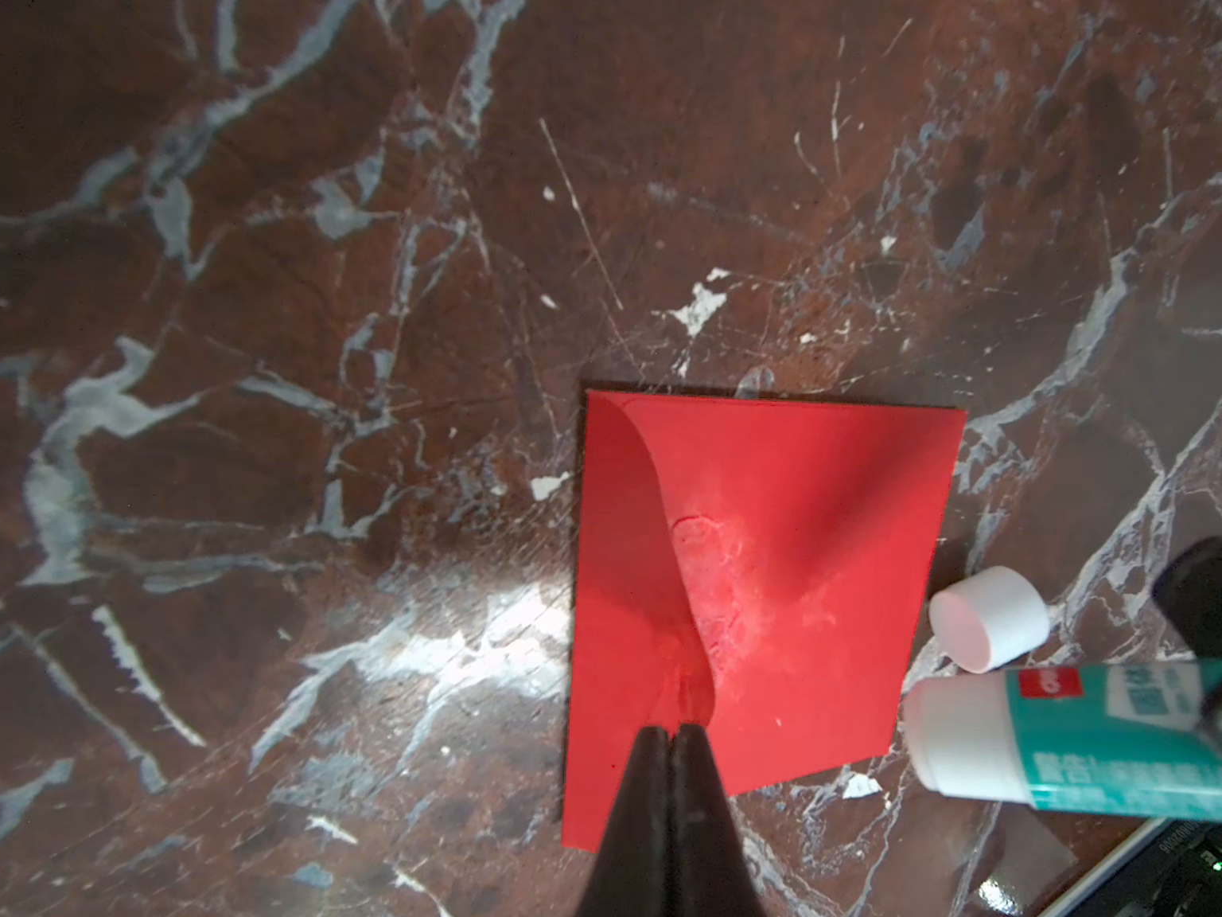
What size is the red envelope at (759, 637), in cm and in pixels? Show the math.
Real size ≈ 11.0 cm
Opposite edges: (751, 789), (774, 399)
Size in the image = √((774 − 751)² + (789 − 399)²) = 391 px
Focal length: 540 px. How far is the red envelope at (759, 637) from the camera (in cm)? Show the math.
Distance from the camera = focal length × real size / size in the image = 540 × 11.0 / 391 = 15.2 cm
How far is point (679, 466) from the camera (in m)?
0.13
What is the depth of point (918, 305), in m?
0.14
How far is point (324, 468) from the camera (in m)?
0.10
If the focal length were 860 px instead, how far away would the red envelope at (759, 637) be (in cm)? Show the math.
Distance from the camera = focal length × real size / size in the image = 860 × 11.0 / 391 = 24.2 cm
